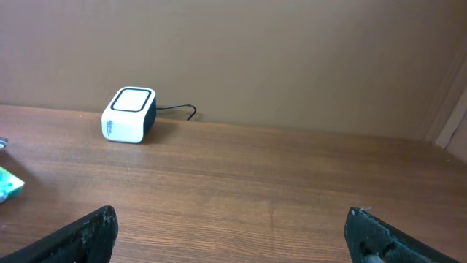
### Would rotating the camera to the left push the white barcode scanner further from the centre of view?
no

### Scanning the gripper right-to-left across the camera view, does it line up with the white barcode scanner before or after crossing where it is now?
after

